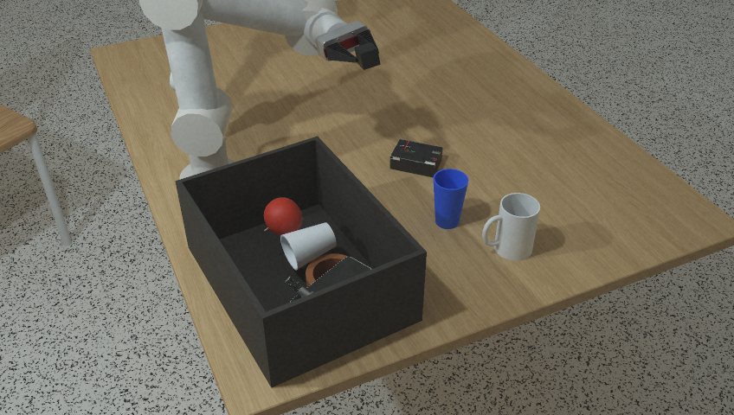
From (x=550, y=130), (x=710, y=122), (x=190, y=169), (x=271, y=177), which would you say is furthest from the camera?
(x=710, y=122)

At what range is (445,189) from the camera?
4.966ft

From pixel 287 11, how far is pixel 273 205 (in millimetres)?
414

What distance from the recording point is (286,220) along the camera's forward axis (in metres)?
1.429

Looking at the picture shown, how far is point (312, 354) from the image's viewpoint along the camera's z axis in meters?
1.284

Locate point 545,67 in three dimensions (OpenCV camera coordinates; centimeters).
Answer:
(79.7, -62.4, 341.9)

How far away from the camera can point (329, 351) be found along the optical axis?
1302mm

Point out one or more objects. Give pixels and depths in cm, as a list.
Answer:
- mug (513, 227): 146.5 cm
- cube (367, 55): 146.2 cm

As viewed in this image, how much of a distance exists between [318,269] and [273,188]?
8.50 inches

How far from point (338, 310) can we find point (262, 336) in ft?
0.431

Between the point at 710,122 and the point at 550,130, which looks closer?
the point at 550,130

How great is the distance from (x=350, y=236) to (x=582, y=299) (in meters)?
0.469

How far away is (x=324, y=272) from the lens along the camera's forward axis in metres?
1.463

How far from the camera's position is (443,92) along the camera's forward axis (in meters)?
2.013

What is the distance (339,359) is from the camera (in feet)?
4.343

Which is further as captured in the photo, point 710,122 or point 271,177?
point 710,122

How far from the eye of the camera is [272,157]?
151.2 centimetres

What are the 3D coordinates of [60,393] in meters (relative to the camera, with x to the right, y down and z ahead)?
(-0.820, 0.498, 2.047)
